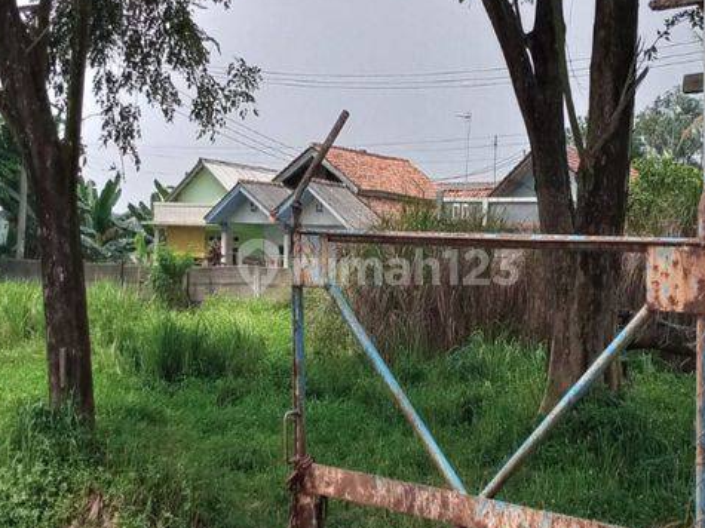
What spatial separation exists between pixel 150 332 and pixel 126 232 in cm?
1962

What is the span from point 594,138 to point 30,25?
4194 millimetres

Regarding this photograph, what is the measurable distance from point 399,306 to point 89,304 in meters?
5.17

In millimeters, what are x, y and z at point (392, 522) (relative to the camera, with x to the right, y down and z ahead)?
(240, 1545, 5432)

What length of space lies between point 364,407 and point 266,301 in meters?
8.22

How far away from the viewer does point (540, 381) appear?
845cm

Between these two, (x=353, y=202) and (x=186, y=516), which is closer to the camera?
(x=186, y=516)

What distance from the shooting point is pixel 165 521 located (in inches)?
196

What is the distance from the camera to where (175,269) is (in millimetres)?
17346

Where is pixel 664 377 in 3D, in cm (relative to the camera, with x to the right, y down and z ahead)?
(344, 125, 996)

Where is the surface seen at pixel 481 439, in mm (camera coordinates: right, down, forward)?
(1014, 1380, 7127)

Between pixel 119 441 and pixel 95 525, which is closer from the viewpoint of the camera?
pixel 95 525

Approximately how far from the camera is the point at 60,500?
496 cm

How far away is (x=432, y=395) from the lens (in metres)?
8.81

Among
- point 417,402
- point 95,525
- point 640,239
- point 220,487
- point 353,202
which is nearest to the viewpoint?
point 640,239

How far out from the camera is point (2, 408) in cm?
929

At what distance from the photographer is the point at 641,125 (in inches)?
1747

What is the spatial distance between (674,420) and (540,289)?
338 centimetres

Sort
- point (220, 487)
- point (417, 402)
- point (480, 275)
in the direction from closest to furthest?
point (220, 487), point (417, 402), point (480, 275)

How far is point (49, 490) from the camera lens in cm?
498

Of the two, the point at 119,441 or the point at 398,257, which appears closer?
the point at 119,441

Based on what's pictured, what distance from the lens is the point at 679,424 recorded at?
7264mm

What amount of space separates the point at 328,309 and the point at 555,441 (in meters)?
5.16
